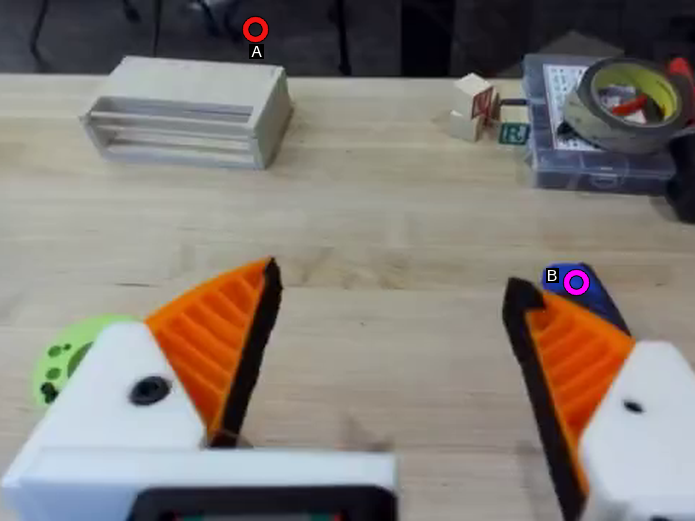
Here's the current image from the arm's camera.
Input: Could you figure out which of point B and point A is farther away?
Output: Point A
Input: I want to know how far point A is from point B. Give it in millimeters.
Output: About 2364 mm
